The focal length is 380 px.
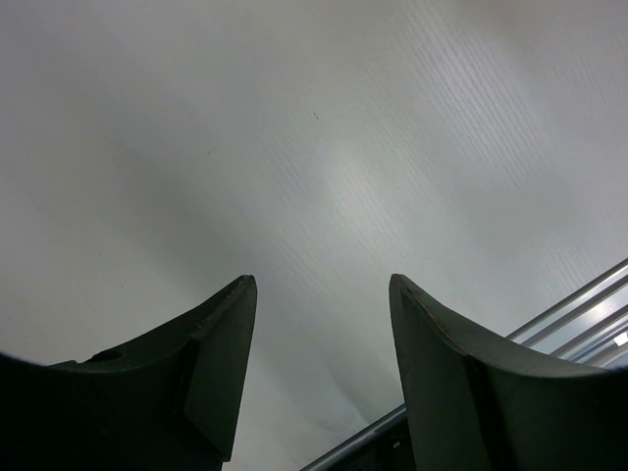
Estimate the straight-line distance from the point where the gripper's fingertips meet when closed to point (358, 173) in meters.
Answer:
0.178

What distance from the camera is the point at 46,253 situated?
310 millimetres

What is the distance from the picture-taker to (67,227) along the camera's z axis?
305mm

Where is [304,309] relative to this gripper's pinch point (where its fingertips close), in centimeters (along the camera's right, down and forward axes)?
(-1.4, 4.7, 19.5)

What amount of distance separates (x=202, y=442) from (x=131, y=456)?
2.7 cm

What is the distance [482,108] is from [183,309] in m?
0.301

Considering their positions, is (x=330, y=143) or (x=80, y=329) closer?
(x=330, y=143)

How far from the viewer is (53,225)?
0.996 ft

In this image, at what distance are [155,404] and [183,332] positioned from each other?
0.028 meters

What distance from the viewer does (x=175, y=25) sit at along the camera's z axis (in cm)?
26.7

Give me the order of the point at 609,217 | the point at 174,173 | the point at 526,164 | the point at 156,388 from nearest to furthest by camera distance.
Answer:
1. the point at 156,388
2. the point at 174,173
3. the point at 526,164
4. the point at 609,217

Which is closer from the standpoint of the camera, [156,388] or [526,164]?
[156,388]

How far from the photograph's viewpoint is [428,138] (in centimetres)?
30.6

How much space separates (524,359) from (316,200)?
0.833 feet

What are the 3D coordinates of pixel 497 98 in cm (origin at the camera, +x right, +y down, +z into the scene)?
(14.0, -10.9, 30.0)

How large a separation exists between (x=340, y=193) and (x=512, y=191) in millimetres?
149

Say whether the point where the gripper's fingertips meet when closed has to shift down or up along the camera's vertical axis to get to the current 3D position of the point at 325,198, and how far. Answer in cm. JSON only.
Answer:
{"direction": "up", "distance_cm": 5.0}

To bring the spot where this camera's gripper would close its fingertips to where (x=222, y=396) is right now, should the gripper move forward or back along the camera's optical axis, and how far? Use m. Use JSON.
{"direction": "back", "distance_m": 0.047}

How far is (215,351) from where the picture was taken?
96 millimetres

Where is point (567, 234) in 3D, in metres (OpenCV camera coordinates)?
(0.224, -0.002, 0.342)

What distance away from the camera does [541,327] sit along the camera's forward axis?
0.371 metres

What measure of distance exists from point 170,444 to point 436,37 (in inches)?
12.00

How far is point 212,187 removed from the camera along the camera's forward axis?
305mm

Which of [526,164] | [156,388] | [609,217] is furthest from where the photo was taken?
[609,217]

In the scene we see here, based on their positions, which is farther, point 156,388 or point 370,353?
point 370,353

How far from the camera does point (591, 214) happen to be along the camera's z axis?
0.338 metres

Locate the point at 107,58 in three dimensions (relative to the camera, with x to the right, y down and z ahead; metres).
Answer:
(-0.151, -0.126, 0.270)
